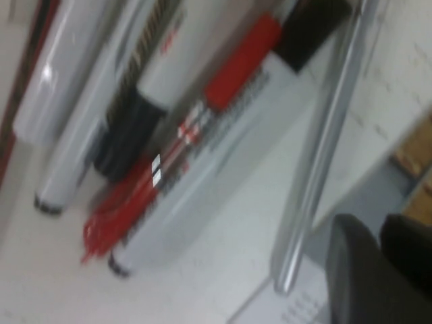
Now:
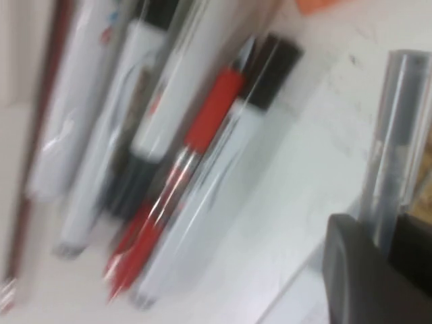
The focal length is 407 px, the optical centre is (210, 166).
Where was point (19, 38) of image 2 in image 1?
out of view
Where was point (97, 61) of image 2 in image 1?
out of view
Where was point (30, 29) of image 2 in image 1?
out of view
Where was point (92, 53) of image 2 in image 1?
out of view
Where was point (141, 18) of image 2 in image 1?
out of view
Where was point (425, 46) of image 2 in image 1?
out of view
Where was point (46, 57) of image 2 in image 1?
out of view
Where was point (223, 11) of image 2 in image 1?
out of view
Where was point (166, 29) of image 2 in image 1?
out of view
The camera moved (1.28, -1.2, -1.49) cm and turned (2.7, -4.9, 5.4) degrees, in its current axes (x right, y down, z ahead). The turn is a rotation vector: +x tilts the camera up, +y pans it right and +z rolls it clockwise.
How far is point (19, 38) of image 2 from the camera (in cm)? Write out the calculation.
In image 1: out of view, so can't triangulate
Depth ≈ 18.7 cm
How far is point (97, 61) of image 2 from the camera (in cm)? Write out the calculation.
In image 1: out of view, so can't triangulate
Depth ≈ 17.6 cm
